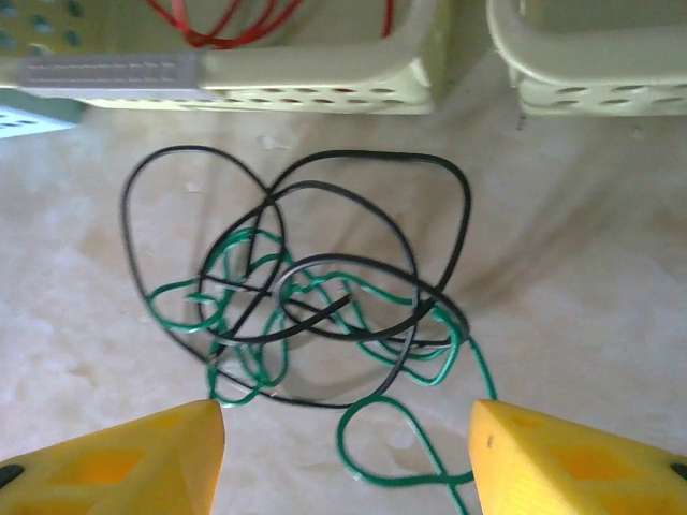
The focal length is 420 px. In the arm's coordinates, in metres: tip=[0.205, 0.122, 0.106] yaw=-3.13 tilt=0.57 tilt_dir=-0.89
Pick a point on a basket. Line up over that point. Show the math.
Basket: at (607, 58)
Going straight down, the gripper lands at: (425, 343)
Offset right in the image ≈ 0.052 m
Offset up in the image ≈ 0.077 m
Image right, in the arm's axes = (cos(yaw), sin(yaw)) = (cos(-3.13), sin(-3.13)) = (-1.000, -0.012)
Image up, in the arm's axes = (-sin(yaw), cos(yaw)) = (0.012, -1.000)
Move = offset right × image right + offset up × image up = 0.052 × (-1.000, -0.012) + 0.077 × (0.012, -1.000) = (-0.051, -0.078) m
New position = tip + move = (0.205, 0.122) + (-0.051, -0.078) = (0.154, 0.044) m
Length of the move = √((-0.051)² + (-0.078)²) = 0.093 m
Lined up to begin with (within 0.02 m)? 0.093 ≥ 0.02, so no
